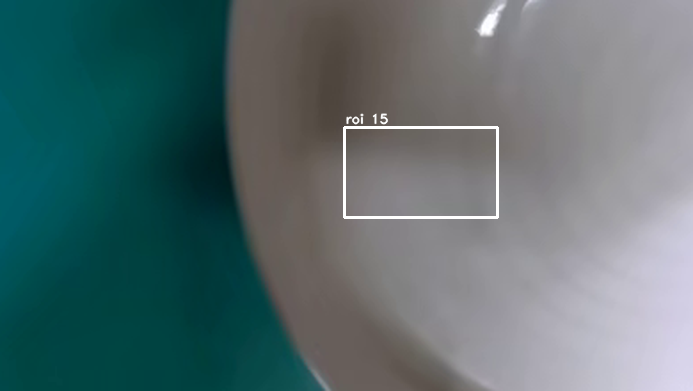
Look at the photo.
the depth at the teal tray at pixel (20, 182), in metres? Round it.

0.12

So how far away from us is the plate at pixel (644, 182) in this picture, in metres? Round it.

0.11

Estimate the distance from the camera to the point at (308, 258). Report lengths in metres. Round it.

0.11

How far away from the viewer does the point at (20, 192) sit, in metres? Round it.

0.12

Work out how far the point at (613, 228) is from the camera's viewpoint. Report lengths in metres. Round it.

0.11

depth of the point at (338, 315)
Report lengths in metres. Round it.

0.12

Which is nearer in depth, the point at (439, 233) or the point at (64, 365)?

point at (439, 233)

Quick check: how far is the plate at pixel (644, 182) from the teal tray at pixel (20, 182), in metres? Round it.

0.13

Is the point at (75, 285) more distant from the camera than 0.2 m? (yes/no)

no

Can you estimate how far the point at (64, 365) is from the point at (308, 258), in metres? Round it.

0.07

